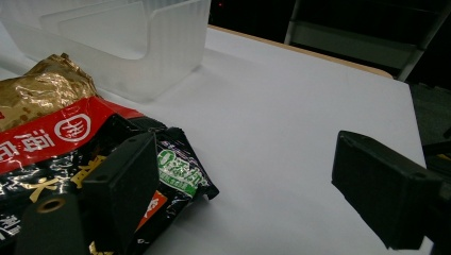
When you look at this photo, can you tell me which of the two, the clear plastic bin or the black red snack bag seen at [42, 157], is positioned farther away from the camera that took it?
the clear plastic bin
